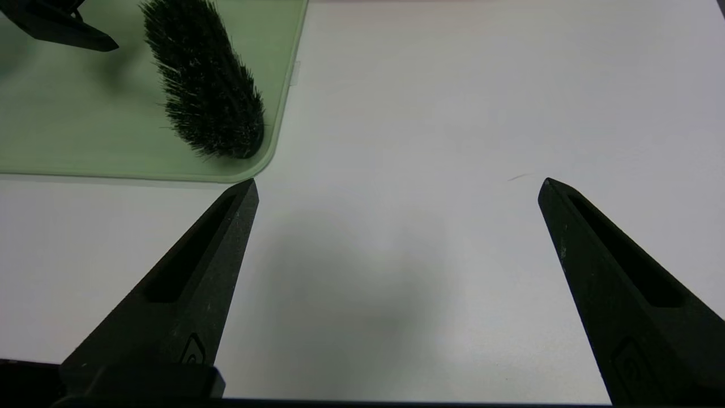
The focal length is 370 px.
The front-to-back separation from the point at column 351, row 276 back to the point at column 26, row 69 is 11 centimetres.
